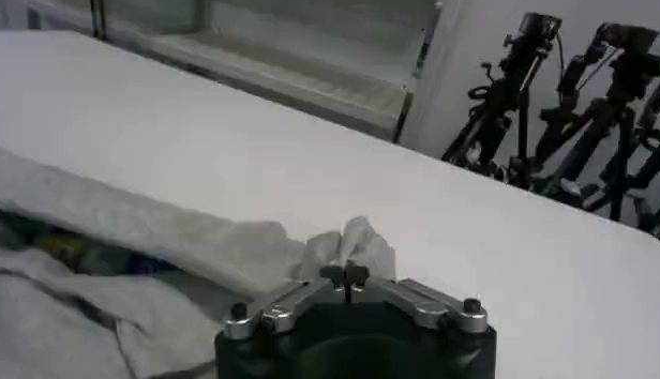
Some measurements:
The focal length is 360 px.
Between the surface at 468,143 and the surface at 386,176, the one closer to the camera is the surface at 386,176.
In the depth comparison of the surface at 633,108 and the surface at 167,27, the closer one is the surface at 633,108.
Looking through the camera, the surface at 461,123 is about 135.6 centimetres away.
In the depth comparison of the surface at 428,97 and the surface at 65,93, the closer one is the surface at 65,93.
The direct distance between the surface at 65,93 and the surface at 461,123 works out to 122.6 centimetres.
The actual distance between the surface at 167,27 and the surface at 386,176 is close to 119.4 centimetres.
